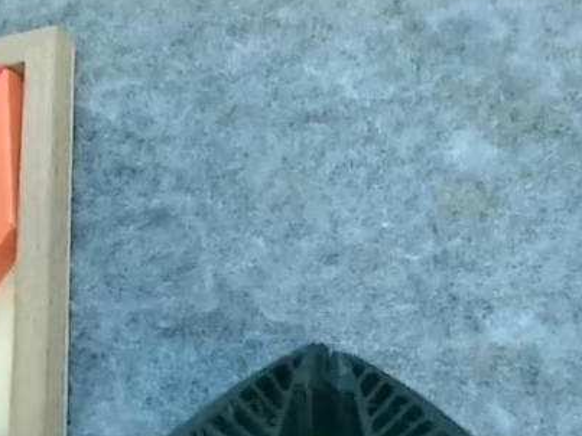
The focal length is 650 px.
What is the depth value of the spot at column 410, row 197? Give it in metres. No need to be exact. 0.15
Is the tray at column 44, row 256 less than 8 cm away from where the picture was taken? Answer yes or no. No.
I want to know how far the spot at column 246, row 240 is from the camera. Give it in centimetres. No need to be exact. 16
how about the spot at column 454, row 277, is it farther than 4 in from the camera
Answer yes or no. Yes.
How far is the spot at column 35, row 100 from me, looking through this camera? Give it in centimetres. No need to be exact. 18
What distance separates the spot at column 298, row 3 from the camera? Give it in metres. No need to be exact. 0.18
